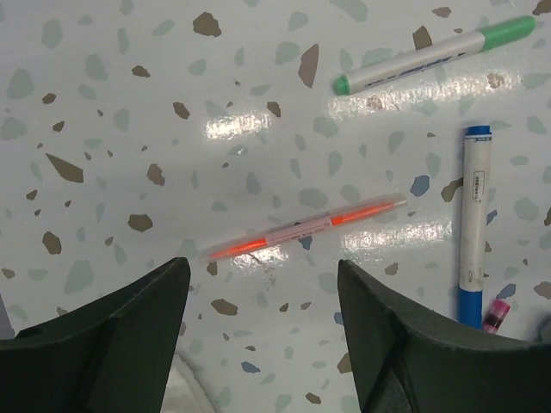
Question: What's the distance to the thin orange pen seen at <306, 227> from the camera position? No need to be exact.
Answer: 9 inches

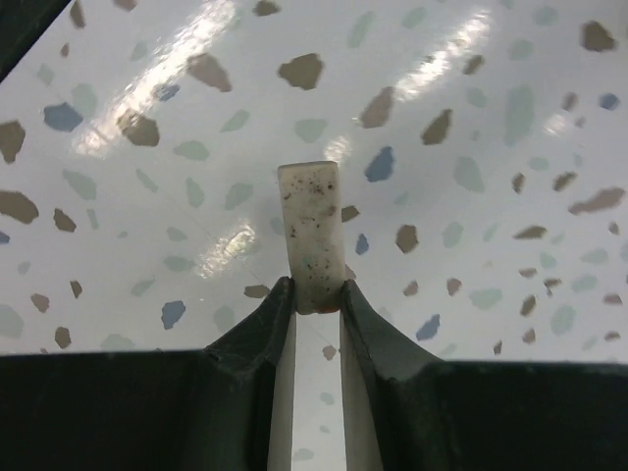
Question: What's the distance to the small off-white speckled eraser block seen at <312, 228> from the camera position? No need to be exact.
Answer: 5 inches

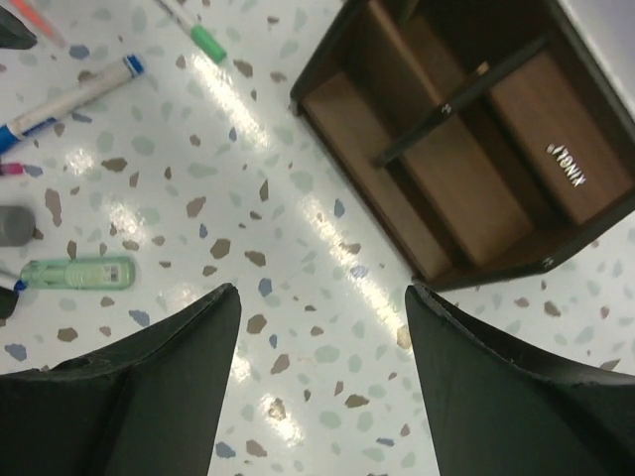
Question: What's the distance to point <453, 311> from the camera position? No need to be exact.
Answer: 4 inches

